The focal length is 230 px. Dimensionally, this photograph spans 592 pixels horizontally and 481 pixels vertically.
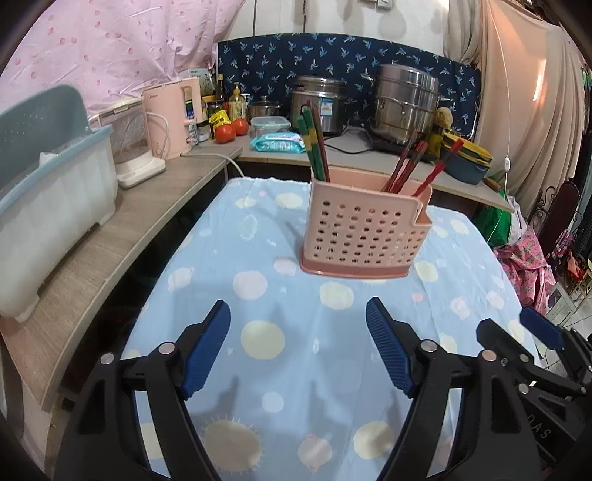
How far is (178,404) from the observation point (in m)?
0.044

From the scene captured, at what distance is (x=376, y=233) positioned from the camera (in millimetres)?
289

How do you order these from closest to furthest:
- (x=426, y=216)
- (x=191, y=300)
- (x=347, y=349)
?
(x=347, y=349) < (x=191, y=300) < (x=426, y=216)

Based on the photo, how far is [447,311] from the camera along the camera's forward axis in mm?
287

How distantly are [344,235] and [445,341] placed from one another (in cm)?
21.6

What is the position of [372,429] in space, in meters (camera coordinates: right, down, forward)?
(0.081, 0.202, 0.170)

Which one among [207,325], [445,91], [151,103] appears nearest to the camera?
[207,325]

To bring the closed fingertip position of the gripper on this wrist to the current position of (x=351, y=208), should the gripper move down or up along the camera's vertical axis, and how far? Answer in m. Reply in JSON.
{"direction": "up", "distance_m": 0.073}

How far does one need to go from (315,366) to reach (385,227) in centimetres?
19.4

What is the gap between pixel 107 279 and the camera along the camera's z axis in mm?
238

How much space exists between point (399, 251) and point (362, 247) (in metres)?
0.063

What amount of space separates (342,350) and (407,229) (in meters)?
0.180

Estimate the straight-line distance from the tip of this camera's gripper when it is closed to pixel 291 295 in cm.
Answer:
17.9

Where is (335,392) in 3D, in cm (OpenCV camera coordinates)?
(4.3, 16.8, 20.7)

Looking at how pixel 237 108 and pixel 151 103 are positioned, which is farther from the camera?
pixel 237 108

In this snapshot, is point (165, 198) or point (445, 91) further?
point (445, 91)

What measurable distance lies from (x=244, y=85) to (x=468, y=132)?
123.4 centimetres

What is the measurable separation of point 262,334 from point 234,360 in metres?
0.049

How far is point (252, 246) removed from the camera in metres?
0.368

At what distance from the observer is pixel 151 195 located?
0.417m

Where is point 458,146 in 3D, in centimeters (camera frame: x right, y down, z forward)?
(18.5, -10.7, 19.5)

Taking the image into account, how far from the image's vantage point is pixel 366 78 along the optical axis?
34.84 inches

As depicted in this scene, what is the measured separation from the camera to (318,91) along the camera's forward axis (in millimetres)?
769

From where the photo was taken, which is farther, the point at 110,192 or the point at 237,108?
the point at 237,108

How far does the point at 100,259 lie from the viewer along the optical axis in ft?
0.863

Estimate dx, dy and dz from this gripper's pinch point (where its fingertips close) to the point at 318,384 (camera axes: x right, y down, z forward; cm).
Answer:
(2.4, 12.5, 8.4)

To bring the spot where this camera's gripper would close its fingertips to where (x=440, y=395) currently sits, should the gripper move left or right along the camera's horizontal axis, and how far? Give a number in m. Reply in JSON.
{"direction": "right", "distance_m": 0.043}
